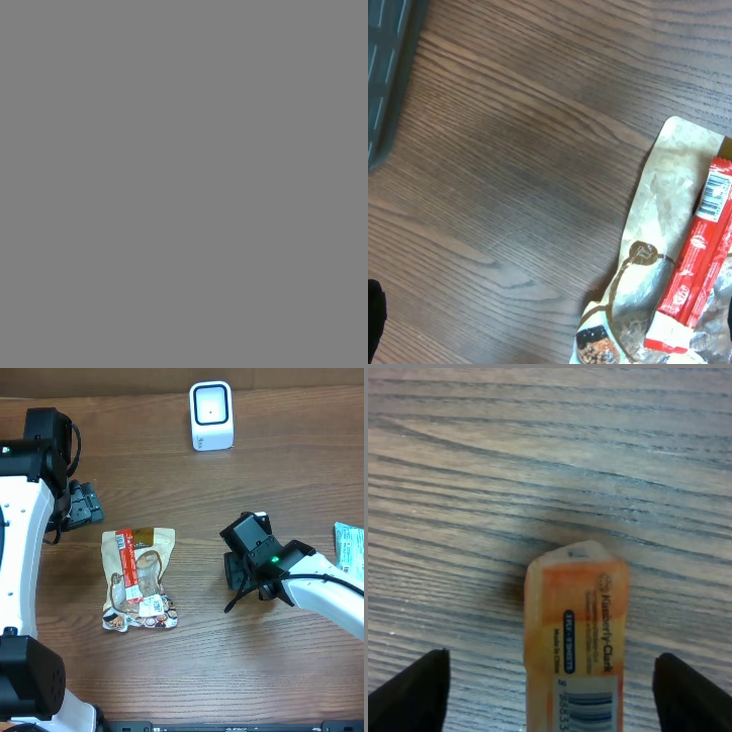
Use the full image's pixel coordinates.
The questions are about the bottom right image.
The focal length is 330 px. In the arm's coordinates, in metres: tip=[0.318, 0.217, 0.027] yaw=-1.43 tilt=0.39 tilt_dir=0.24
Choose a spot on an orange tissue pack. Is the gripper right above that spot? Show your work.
Orange tissue pack: at (575, 641)
Spot straight below the gripper: (553, 668)
Error right in the picture ≈ 0.006 m
Error up in the picture ≈ 0.014 m
Picture right, in the arm's axes = (cos(yaw), sin(yaw)) = (cos(-1.43), sin(-1.43)) = (0.140, -0.990)
Picture up, in the arm's axes = (-sin(yaw), cos(yaw)) = (0.990, 0.140)
Move = error right × picture right + error up × picture up = 0.006 × (0.140, -0.990) + 0.014 × (0.990, 0.140) = (0.015, -0.004) m
Target = tip + move = (0.318, 0.217) + (0.015, -0.004) = (0.333, 0.213) m
Distance to move = √(0.015² + (-0.004)²) = 0.016 m
Lined up (within 0.02 m)? 0.016 < 0.02, so yes
